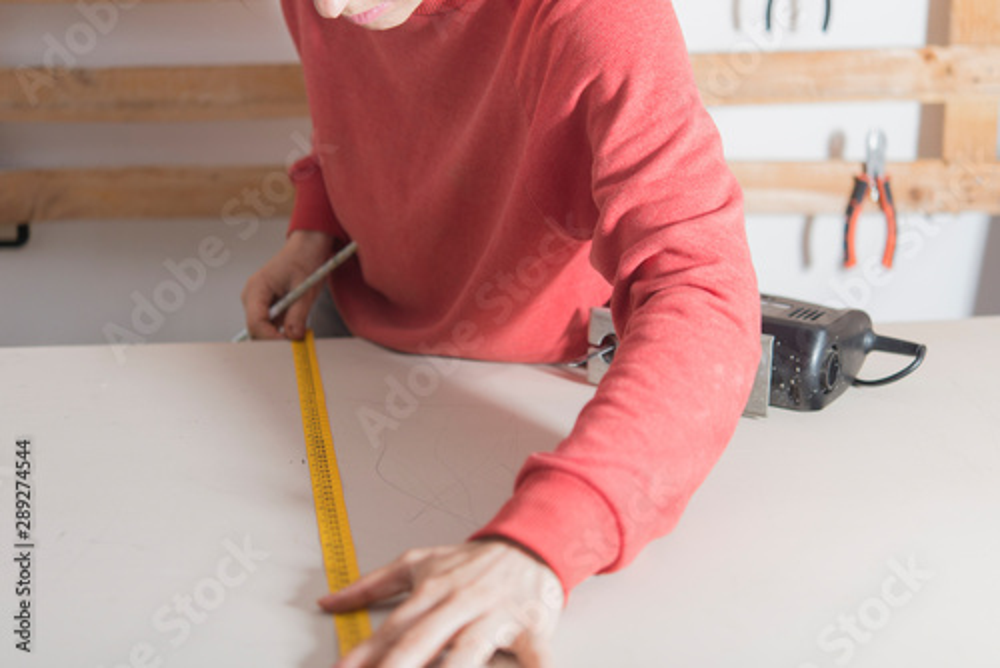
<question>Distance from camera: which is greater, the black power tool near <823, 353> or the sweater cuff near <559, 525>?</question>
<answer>the black power tool</answer>
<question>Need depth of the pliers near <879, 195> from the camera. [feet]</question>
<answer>7.0 ft</answer>
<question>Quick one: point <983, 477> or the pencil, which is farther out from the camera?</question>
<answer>the pencil</answer>
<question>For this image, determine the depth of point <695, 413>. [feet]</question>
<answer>3.9 ft</answer>
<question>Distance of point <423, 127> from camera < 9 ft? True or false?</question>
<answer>true</answer>
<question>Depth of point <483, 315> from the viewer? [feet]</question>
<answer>4.9 ft</answer>
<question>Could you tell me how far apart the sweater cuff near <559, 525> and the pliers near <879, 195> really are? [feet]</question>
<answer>3.8 ft</answer>
